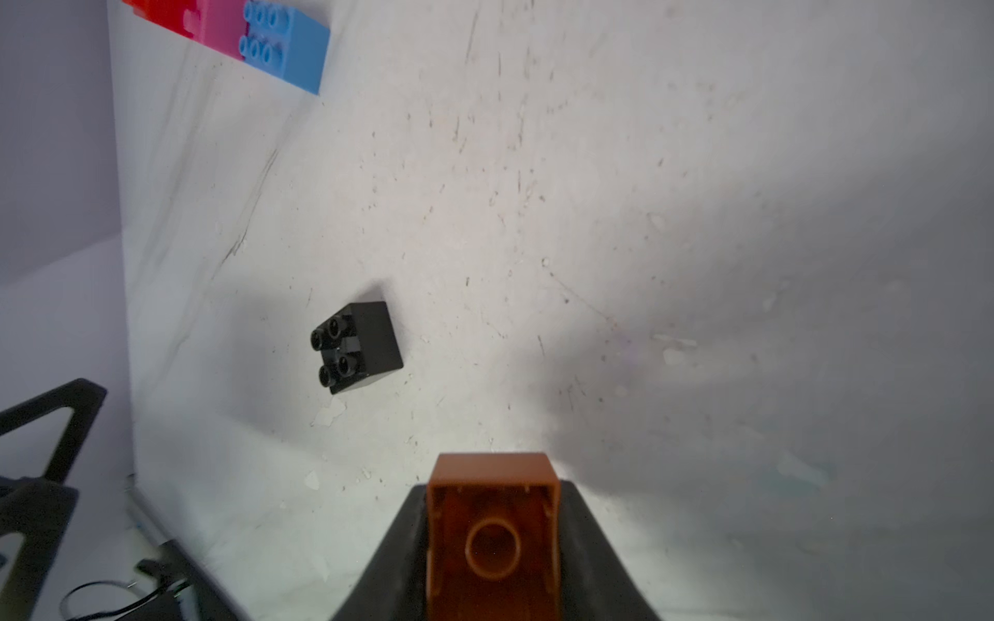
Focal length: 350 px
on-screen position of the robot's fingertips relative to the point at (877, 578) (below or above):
Above.
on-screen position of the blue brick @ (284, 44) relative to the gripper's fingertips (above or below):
Above.
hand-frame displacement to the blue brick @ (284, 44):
Left 4.2 inches; up 4.7 inches; forward 5.8 inches.
